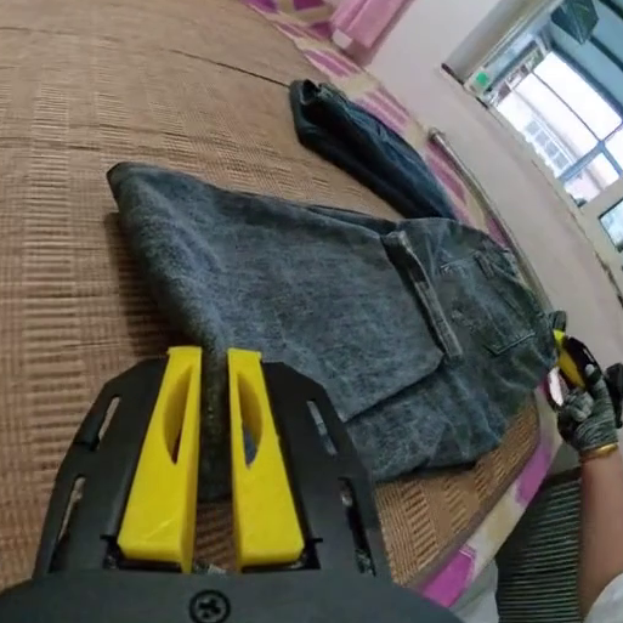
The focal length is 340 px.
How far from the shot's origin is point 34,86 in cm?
21.6

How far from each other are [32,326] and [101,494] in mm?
133

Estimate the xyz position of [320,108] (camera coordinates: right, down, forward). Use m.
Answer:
(0.023, -0.267, 0.419)

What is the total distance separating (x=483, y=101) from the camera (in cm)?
111.1

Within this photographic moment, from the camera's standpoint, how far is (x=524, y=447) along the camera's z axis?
1.374 feet

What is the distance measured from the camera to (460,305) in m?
0.411

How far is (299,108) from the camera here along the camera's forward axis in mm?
454

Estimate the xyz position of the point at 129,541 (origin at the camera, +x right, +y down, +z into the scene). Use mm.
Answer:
(-34, 45, 51)

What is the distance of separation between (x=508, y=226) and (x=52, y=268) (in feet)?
3.878

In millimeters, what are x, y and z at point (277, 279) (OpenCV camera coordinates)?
(-26, -24, 264)

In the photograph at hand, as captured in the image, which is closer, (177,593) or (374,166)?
(177,593)

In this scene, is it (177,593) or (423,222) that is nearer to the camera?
(177,593)

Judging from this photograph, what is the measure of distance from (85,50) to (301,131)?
29.9 cm

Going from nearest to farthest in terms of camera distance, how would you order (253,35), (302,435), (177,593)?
(177,593) → (302,435) → (253,35)

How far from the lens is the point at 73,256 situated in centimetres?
17.1

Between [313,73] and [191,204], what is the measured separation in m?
0.713

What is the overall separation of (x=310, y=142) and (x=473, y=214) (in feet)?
2.055

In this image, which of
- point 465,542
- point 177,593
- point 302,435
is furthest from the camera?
point 465,542

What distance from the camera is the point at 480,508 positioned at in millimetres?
298

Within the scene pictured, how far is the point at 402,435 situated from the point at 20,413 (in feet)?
0.832

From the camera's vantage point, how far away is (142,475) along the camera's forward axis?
0.211 ft

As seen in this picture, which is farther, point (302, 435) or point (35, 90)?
point (35, 90)

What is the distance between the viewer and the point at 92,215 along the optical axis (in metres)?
0.193
